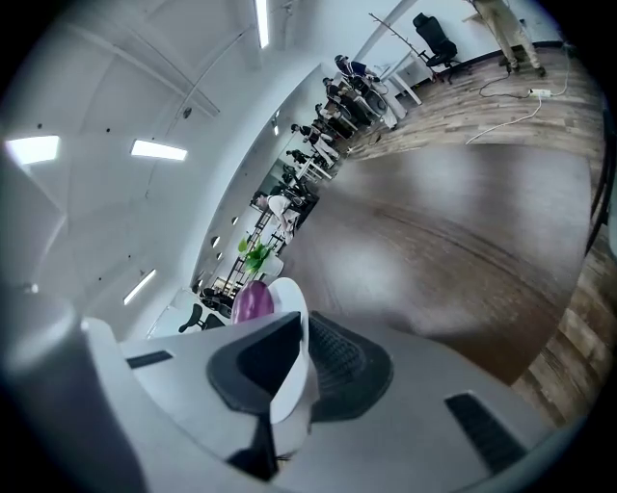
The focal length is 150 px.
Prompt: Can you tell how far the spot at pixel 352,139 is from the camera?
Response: approx. 374 cm

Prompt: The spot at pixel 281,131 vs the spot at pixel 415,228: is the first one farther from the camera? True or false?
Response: true

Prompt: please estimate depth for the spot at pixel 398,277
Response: approx. 19 cm

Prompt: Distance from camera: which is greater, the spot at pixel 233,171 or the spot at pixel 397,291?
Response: the spot at pixel 233,171

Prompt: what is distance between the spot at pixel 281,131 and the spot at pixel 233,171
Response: approx. 301 cm

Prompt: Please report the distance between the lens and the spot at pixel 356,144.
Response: approx. 314 cm

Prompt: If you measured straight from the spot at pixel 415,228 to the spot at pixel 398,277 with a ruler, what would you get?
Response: approx. 8 cm

